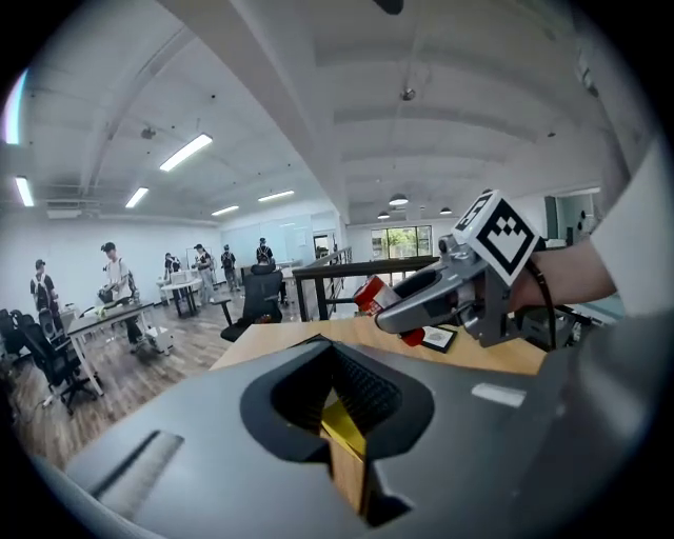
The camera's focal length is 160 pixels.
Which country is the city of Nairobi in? Kenya
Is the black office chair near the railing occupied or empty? The black office chair near the railing is empty.
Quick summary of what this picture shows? A fisheye view from a gripper in a bright open workspace, with another hand-held gripper carrying a black-and-white marker near a wooden table and several people standing in the background.
what depth is point (479, 287) at About 12.2 cm.
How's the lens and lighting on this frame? Brightly lit, strong fisheye distortion with dark corners.
How far does the camera sit from the point at (375, 294)? Maybe 16.8 cm.
Determine whether point (230, 357) is positioned at a distance of less than 100 cm from the camera. Yes
